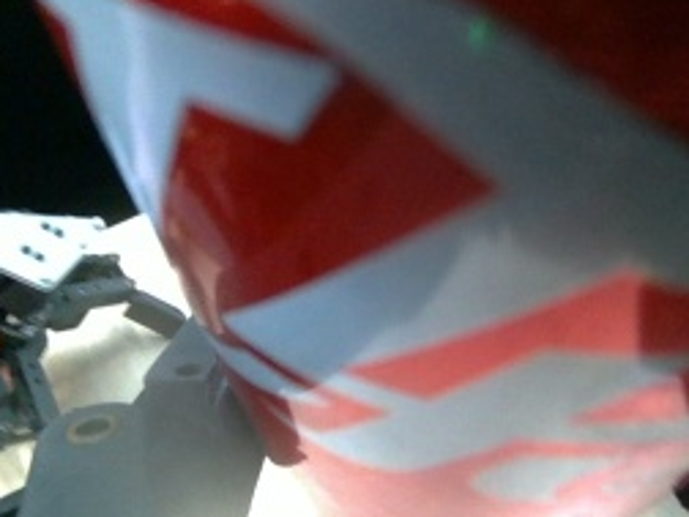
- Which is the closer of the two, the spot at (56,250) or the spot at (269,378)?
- The spot at (269,378), it seems.
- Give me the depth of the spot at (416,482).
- Estimated at 6.5 cm.
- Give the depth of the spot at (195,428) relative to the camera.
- 7.8 cm from the camera.
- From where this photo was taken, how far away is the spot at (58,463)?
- Somewhere near 6.6 cm.
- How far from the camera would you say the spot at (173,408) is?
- It's 7.9 cm away.
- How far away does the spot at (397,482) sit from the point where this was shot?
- Approximately 6.6 cm.
